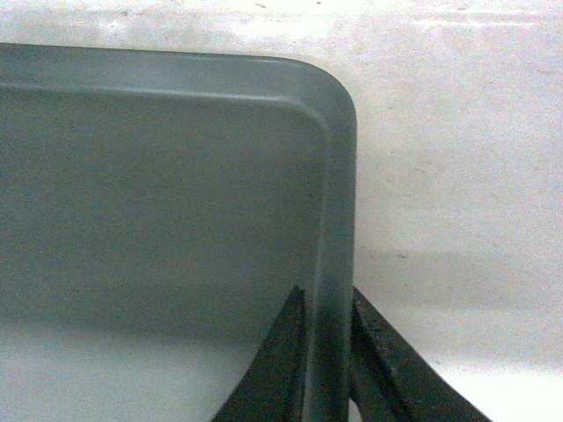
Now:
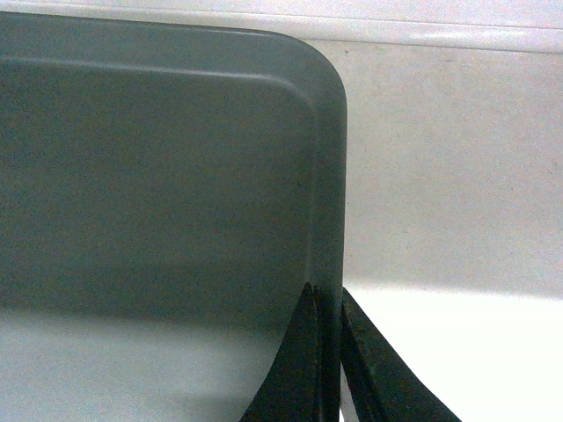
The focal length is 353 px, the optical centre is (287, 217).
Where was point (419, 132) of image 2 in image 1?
[403, 93]
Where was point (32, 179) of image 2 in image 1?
out of view
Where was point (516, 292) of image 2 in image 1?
out of view
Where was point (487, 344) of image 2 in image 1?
out of view
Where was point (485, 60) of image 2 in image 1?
out of view
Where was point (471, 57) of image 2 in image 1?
out of view
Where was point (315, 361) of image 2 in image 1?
on the gripper
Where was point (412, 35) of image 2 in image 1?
out of view
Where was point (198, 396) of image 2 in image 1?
out of view
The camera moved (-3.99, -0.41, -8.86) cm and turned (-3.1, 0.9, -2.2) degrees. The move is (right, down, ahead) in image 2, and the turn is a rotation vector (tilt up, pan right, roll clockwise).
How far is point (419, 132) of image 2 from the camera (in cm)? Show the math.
Same point in image 1: (403, 93)
Lens distortion: small
Without the rotation = (403, 93) rotated by (3.1, -0.9, 2.2) degrees = (404, 76)
Parallax in y = 76 − 132 = -56 px
Pixels from centre = 76 − 217 = -141 px
Depth = (focal length × move down − pixels from centre × move ahead) ÷ parallax = (353 × (-0.41) − (-141) × (-8.86)) ÷ (-56) = (-144.73 − 1249.26) ÷ (-56) = -1393.99 ÷ (-56) = 24.9 cm
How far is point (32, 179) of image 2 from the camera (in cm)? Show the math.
Same point in image 1: out of view, so can't triangulate
Depth by eye ≈ 12.2 cm
